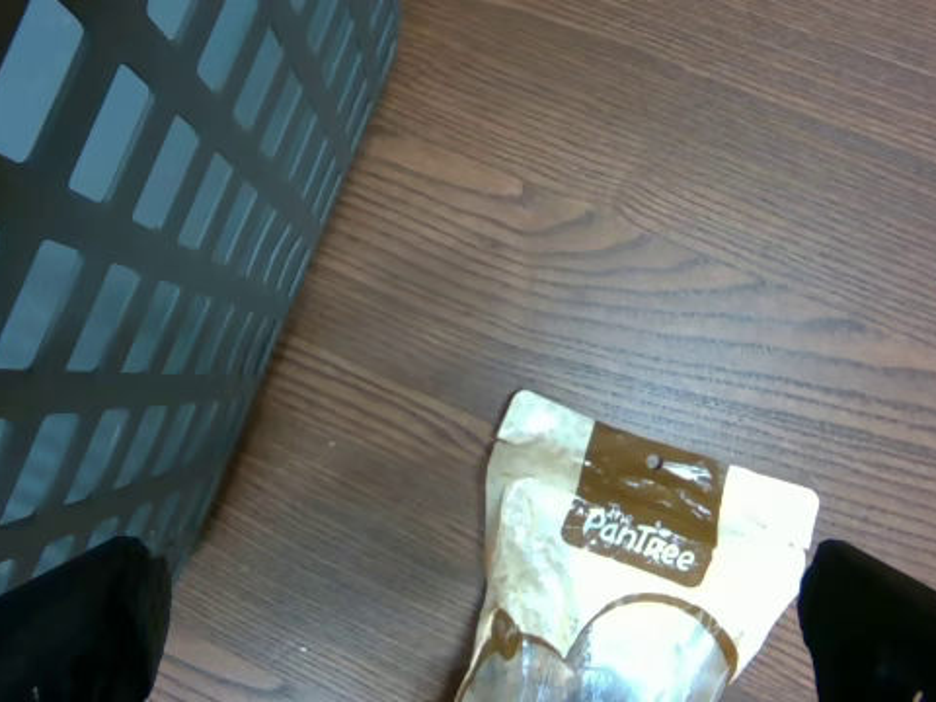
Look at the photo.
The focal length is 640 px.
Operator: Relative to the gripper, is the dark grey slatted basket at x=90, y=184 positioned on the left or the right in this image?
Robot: left
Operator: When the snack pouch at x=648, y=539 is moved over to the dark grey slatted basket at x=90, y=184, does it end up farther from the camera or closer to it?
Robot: closer
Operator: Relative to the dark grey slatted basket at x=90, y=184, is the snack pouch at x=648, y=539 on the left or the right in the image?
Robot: right
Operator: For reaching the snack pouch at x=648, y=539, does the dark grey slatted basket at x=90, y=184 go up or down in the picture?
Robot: down
